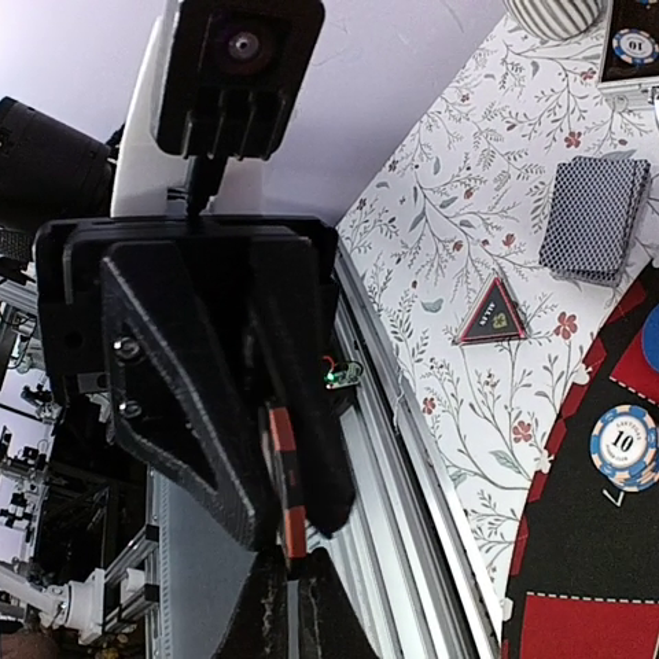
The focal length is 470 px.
* **the black triangular marker sideways correction:** right by 15 cm
* **forward gap from fingertips along the approach axis to the black triangular marker:** 23 cm
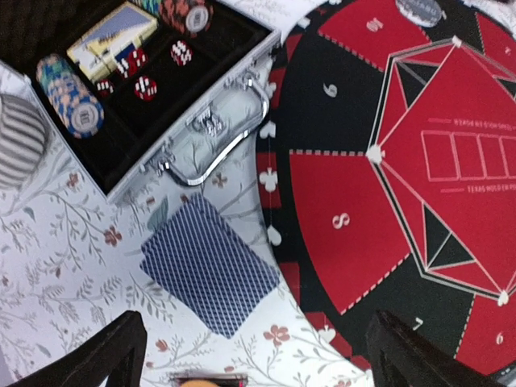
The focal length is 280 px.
* **the checkered cloth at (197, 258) sideways correction:** left by 4 cm
* **forward gap from fingertips along the approach axis to the checkered cloth:** 8 cm
